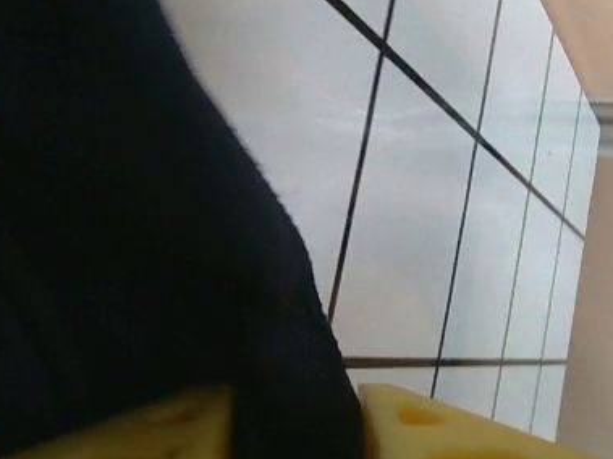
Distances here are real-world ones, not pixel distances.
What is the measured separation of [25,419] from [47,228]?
25mm

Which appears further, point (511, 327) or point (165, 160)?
point (511, 327)

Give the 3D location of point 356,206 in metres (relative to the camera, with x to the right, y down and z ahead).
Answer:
(0.015, -0.008, 0.200)

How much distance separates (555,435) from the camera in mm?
567

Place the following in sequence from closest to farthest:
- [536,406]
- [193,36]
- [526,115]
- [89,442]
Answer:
[89,442] < [193,36] < [526,115] < [536,406]

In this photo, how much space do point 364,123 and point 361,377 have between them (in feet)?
0.277

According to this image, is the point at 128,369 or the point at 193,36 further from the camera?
the point at 193,36

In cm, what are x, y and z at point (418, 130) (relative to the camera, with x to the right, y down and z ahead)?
(4.0, -3.6, 23.2)

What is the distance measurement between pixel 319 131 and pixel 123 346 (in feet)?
0.331

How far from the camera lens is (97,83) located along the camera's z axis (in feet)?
0.275

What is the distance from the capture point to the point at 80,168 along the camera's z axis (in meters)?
0.084

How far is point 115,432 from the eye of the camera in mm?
75

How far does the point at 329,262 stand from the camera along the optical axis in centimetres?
19.0

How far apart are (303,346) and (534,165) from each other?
0.317 m

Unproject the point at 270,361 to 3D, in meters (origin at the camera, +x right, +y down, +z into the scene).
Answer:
(-0.005, 0.018, 0.088)

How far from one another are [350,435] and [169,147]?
0.046 m

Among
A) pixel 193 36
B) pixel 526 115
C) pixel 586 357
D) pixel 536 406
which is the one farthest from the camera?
pixel 586 357

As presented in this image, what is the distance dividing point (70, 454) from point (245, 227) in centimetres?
3.6

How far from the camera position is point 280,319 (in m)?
0.091

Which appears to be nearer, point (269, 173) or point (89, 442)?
point (89, 442)

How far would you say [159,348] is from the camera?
0.092 metres

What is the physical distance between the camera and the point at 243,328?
0.090 m

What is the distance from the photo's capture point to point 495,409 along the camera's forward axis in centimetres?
36.6
